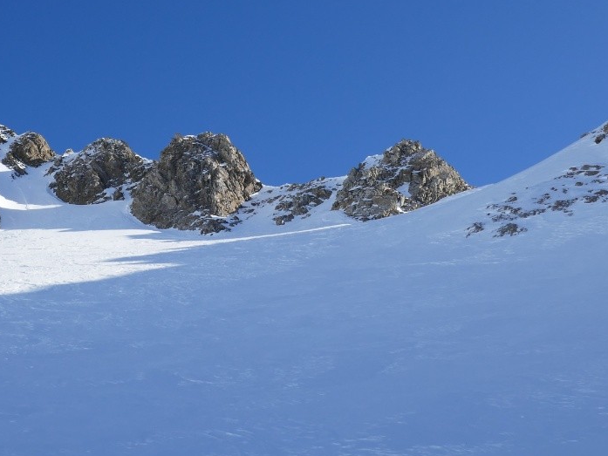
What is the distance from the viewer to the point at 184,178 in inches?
2222

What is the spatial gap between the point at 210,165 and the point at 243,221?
5797mm

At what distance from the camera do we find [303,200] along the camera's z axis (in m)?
55.6

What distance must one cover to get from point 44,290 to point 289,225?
91.8 feet

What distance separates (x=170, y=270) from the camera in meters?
28.3

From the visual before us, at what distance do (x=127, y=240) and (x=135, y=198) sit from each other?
1316cm

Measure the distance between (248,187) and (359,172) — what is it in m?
10.4

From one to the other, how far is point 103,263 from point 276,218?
74.1 feet

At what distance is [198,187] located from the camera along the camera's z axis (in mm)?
55715

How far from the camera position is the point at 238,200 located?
57.6m

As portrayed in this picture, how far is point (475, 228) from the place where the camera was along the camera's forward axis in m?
27.8

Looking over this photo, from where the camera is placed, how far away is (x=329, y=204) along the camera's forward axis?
54.0m

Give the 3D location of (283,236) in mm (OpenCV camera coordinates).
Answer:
(-1039, 387, 34320)

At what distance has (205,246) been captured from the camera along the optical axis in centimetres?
3433

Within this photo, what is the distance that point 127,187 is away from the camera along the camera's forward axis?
6097cm

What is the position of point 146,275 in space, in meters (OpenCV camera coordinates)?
(-6.03, 1.83, 27.52)

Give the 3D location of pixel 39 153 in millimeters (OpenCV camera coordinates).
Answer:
(-25234, -7150, 67207)
